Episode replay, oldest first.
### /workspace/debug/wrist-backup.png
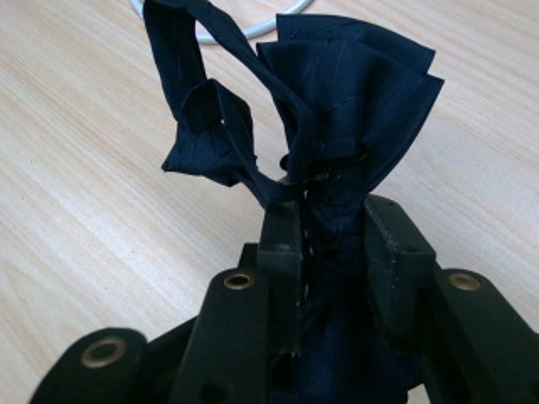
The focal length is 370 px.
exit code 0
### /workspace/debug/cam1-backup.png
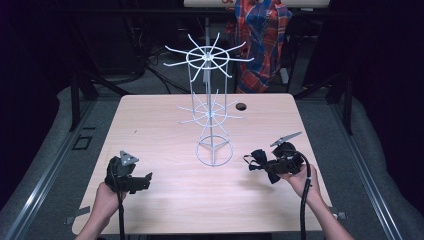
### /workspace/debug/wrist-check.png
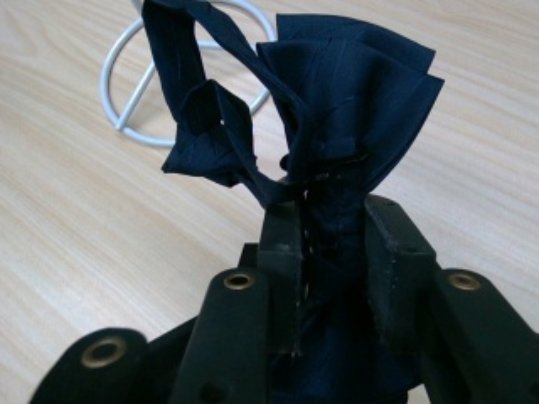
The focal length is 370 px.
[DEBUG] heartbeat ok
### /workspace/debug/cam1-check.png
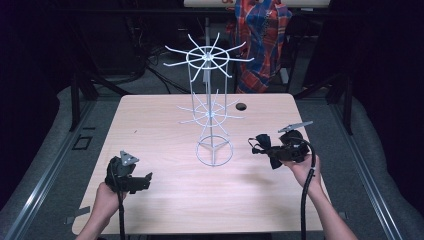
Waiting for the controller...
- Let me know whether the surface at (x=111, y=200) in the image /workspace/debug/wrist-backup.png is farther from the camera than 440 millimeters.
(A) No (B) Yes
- A
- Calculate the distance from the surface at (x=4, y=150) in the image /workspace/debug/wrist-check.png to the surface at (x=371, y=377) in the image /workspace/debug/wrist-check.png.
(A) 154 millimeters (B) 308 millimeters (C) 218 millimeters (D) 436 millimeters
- B
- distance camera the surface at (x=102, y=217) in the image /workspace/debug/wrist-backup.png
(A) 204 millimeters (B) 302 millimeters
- A
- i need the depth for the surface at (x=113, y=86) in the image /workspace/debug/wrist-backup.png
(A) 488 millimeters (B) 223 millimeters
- B
